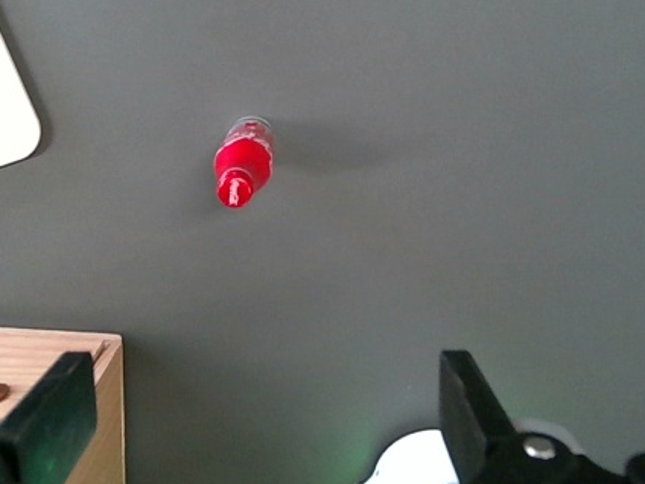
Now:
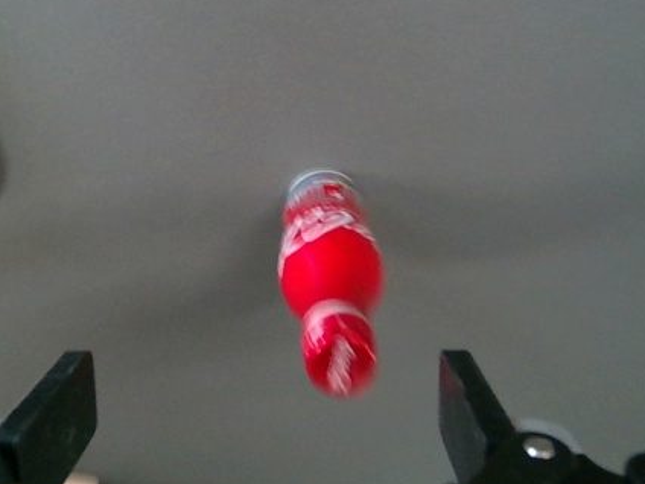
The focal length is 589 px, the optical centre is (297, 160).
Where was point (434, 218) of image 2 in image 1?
[321, 143]
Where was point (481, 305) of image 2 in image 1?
[358, 198]
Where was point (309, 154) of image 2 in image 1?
[239, 107]
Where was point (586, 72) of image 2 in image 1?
[406, 45]
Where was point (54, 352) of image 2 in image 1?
[89, 244]
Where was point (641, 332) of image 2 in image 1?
[464, 211]
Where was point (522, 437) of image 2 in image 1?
on the gripper
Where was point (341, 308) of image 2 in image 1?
[236, 171]
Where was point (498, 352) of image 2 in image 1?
[372, 229]
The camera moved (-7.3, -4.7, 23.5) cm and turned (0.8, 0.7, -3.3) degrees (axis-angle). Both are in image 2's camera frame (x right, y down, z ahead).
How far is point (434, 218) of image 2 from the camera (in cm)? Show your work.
Same point in image 1: (321, 143)
Lens distortion: small
With the camera's turn undone = (321, 143) rotated by (-0.8, -0.7, 3.3) degrees = (314, 152)
Shift in x = 314 - 434 = -120 px
Pixels from centre = 314 - 297 = 17 px
Depth = (focal length * move right - pixels from centre * move ahead) / shift = (589 * (-7.3) - 17 * 23.5) / (-120) = (-4299.7 - 399.5) / (-120) = -4699.2 / (-120) = 39.2 cm
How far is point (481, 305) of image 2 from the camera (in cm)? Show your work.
Same point in image 1: (358, 198)
Lens distortion: small
With the camera's turn undone = (358, 198) rotated by (-0.8, -0.7, 3.3) degrees = (348, 209)
Shift in x = 348 - 481 = -133 px
Pixels from centre = 348 - 297 = 51 px
Depth = (focal length * move right - pixels from centre * move ahead) / shift = (589 * (-7.3) - 51 * 23.5) / (-133) = (-4299.7 - 1198.5) / (-133) = -5498.2 / (-133) = 41.3 cm
